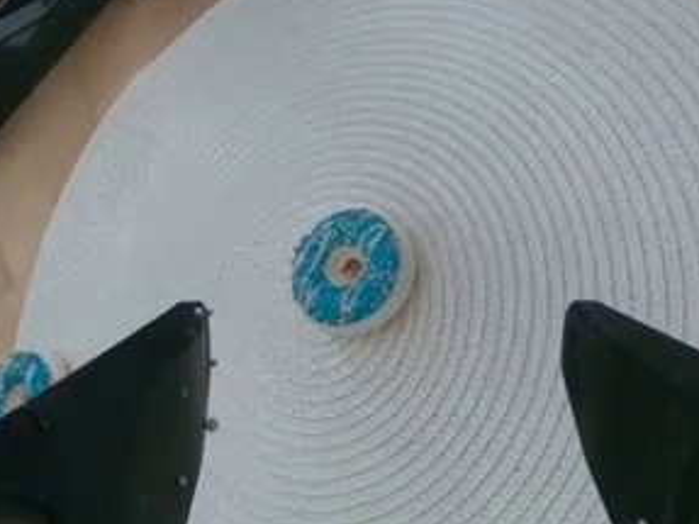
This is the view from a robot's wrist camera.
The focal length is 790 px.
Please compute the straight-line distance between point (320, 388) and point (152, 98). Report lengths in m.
Straight line: 0.194 m.
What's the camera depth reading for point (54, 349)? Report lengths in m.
It's roughly 0.398 m from the lens.
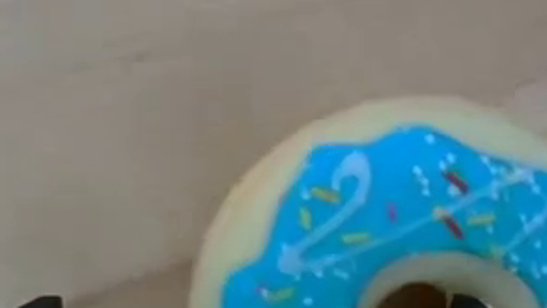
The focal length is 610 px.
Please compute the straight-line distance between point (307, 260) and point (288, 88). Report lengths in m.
Straight line: 0.041 m.
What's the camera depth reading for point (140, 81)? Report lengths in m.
It's roughly 0.121 m from the lens.
